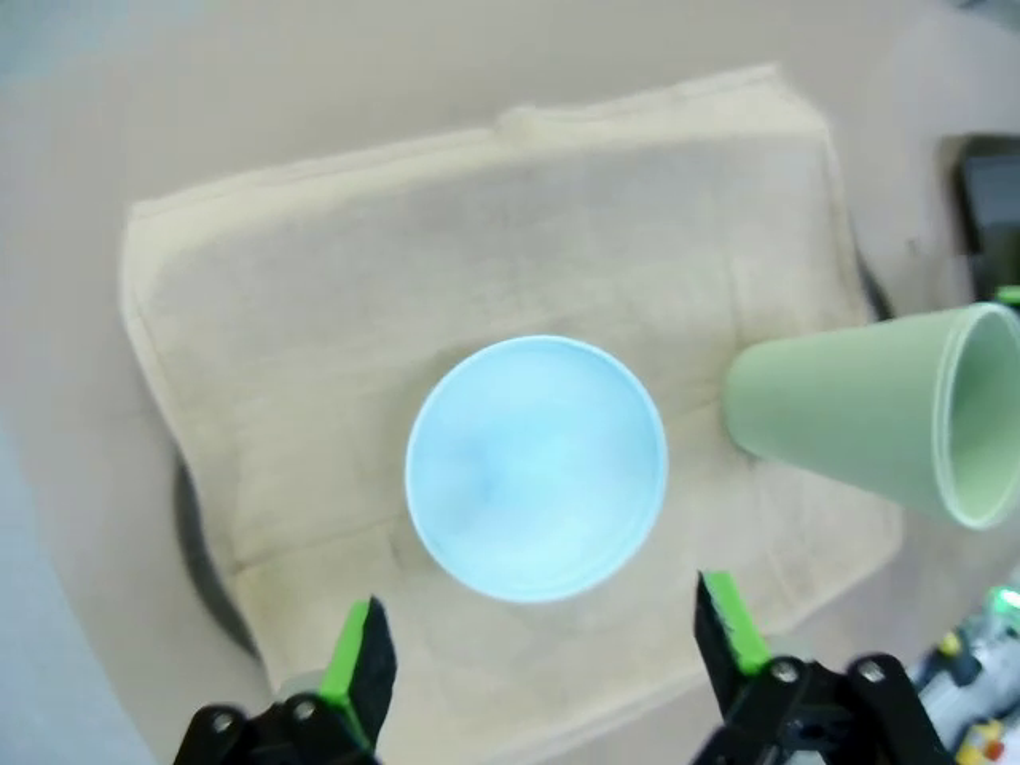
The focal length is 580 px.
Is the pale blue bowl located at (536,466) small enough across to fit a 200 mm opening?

yes

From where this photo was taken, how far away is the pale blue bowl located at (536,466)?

Approximately 26.7 cm.

